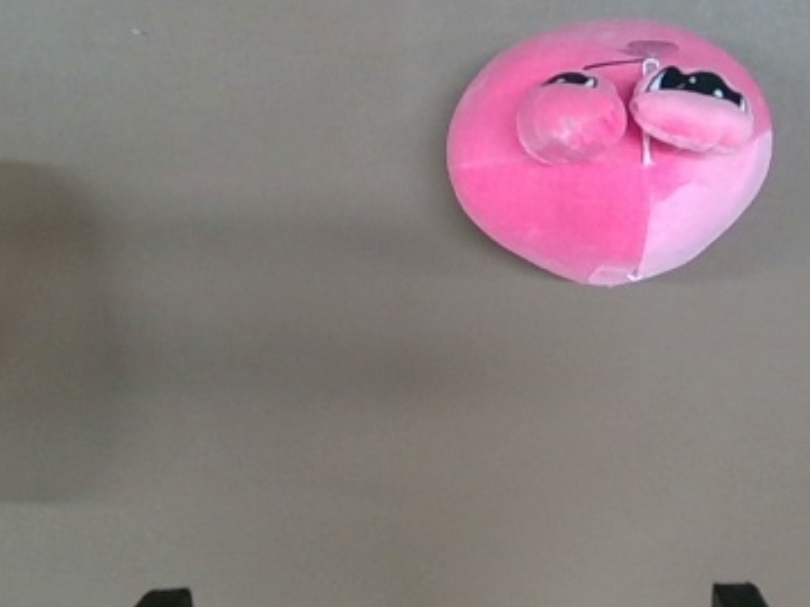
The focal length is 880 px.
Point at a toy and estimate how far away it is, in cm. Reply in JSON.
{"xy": [610, 143], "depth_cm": 41.6}
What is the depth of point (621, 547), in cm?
64.5
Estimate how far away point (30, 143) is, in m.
0.605
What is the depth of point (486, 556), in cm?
65.2
